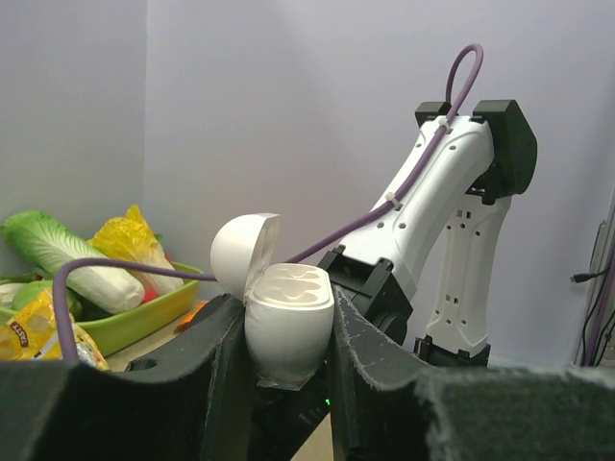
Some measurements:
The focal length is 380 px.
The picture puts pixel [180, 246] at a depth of 95 cm.
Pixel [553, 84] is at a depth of 65 cm.
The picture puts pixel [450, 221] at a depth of 43 cm.
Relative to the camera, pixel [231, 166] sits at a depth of 87 cm.
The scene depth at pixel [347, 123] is 77 cm.
